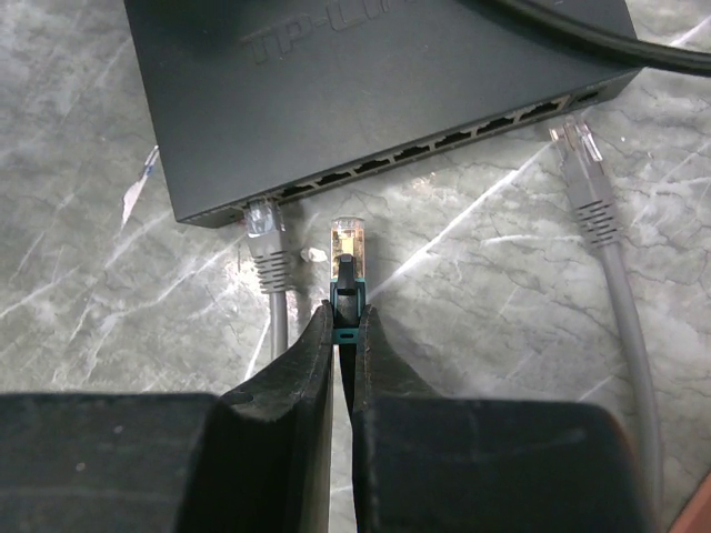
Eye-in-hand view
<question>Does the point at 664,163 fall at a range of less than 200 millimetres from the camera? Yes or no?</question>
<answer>yes</answer>
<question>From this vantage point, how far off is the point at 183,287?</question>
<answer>Maybe 18.4 centimetres.</answer>
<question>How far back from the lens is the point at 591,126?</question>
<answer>Somewhere near 15.2 centimetres.</answer>
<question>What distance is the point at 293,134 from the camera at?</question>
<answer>I'd estimate 14.9 centimetres.</answer>
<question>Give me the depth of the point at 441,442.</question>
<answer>Close to 3.2 centimetres.</answer>
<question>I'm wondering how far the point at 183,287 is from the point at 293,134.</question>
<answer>About 8.3 centimetres.</answer>
